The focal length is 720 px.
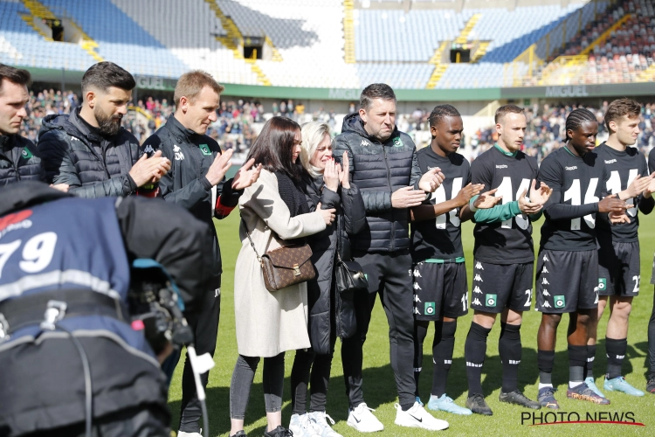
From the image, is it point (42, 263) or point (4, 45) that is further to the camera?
point (4, 45)

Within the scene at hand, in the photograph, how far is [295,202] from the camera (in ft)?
15.9

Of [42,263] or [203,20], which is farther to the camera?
[203,20]

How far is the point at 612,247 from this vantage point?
644 centimetres

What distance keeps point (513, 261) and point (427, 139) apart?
2887 cm

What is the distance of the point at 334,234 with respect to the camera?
5102mm

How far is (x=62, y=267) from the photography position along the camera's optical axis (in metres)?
2.13

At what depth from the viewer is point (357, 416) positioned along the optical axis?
207 inches

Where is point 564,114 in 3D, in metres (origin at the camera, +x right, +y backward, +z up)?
(10.74, -32.72, 4.69)

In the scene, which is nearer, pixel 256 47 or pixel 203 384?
pixel 203 384

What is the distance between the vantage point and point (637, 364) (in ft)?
23.0

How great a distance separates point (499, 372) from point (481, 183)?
2.08 metres

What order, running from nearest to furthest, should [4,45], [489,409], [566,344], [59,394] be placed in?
[59,394] < [489,409] < [566,344] < [4,45]

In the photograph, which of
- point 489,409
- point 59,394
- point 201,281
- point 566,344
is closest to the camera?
point 59,394

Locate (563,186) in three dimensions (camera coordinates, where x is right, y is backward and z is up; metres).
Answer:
(1.99, -6.08, 0.27)

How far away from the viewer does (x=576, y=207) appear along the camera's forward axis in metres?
5.82

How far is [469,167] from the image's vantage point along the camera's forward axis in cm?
610

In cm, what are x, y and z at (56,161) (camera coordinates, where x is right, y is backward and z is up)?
(-158, -421, 33)

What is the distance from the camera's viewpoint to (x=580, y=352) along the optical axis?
607 centimetres

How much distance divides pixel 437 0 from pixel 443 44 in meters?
4.16

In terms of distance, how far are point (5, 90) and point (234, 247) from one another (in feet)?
35.3

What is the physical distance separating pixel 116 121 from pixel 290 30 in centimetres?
3655

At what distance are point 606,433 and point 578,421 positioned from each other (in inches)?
12.0
